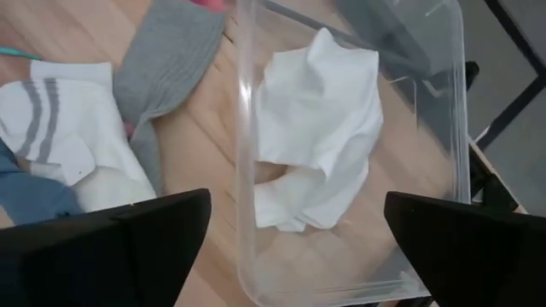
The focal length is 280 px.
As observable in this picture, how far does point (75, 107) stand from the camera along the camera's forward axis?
292 millimetres

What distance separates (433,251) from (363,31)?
1.137 ft

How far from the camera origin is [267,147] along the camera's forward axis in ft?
0.98

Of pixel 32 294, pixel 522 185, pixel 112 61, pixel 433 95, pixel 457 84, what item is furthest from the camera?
pixel 522 185

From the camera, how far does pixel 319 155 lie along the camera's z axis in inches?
9.98

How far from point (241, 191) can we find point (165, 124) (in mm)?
119

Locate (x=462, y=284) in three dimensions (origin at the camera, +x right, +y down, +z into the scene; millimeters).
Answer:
(50, 35, 73)

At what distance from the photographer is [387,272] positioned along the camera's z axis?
36.4 cm

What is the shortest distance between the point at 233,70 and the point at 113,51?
136 mm

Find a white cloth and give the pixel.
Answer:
(321, 128)

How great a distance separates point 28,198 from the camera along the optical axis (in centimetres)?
27.9

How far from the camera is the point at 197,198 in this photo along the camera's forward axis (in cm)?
9.3

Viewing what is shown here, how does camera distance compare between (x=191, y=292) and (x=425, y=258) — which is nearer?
(x=425, y=258)

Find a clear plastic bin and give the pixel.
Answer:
[244, 170]

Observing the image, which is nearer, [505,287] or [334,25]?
[505,287]

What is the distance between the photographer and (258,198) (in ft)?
1.04

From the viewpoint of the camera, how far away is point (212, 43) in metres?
0.33

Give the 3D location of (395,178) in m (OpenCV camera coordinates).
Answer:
(0.163, 0.032, 0.374)

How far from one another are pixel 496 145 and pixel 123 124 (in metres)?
1.71
